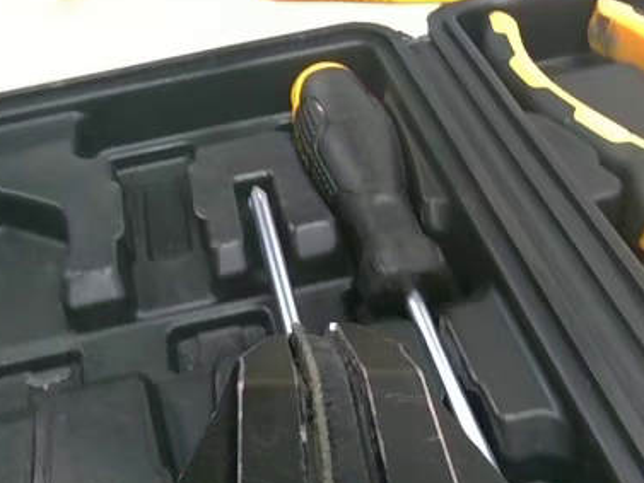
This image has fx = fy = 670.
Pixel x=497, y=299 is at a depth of 0.140 m.
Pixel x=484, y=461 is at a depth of 0.066 m.
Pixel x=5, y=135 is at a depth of 0.191 m.
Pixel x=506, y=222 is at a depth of 0.147 m.
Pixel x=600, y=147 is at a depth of 0.162 m.
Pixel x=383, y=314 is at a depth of 0.146 m.
